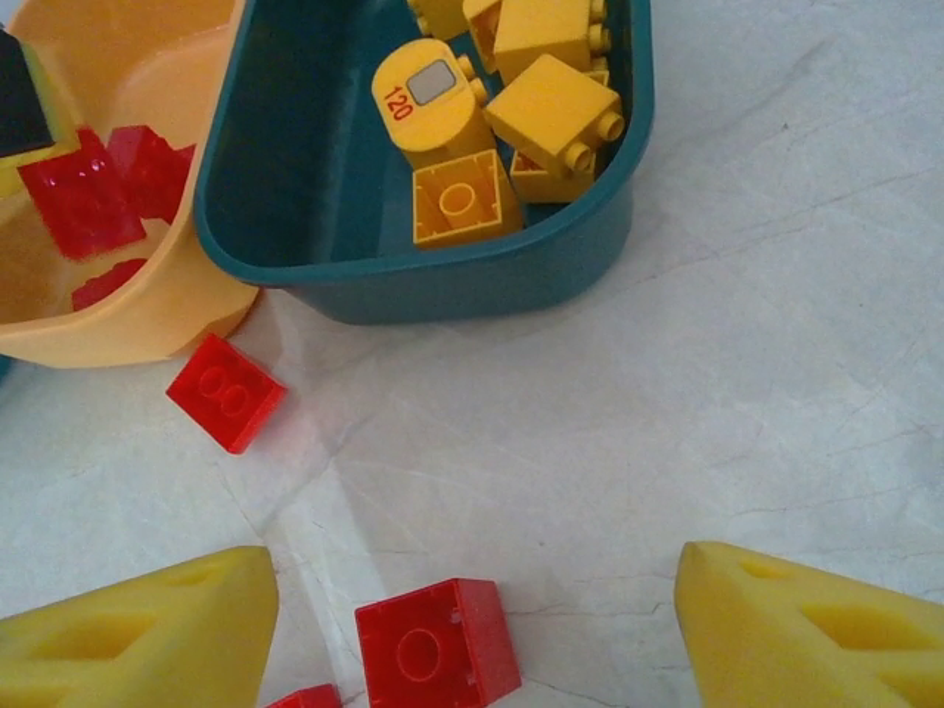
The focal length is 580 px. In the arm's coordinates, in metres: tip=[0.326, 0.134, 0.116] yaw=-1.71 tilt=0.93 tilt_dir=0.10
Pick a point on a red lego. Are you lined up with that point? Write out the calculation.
Red lego: at (435, 646)
Where the gripper would land if lowered vertically: (576, 597)
Offset right in the image: about -0.034 m
Offset up in the image: about -0.013 m
Image right, in the arm's axes = (cos(yaw), sin(yaw)) = (cos(-1.71), sin(-1.71)) = (-0.139, -0.990)
Image up, in the arm's axes = (-sin(yaw), cos(yaw)) = (0.990, -0.139)
Move = offset right * image right + offset up * image up = -0.034 * (-0.139, -0.990) + (-0.013) * (0.990, -0.139) = (-0.008, 0.035) m
Goal = tip + move = (0.326, 0.134) + (-0.008, 0.035) = (0.318, 0.169) m
Length of the move = sqrt((-0.008)^2 + 0.035^2) = 0.036 m
Lined up (within 0.02 m)? 0.036 >= 0.02, so no
